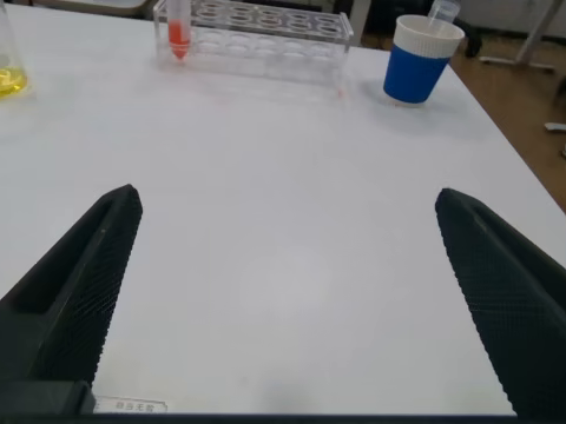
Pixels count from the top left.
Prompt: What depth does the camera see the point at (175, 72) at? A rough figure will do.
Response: Its depth is about 0.49 m.

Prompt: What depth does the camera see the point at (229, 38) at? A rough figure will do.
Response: Its depth is about 0.48 m.

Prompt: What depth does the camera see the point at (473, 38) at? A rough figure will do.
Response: Its depth is about 2.78 m.

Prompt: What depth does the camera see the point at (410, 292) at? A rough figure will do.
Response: Its depth is about 0.29 m.

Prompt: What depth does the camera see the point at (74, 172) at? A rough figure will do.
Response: Its depth is about 0.33 m.

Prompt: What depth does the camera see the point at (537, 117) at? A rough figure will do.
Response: Its depth is about 2.28 m.

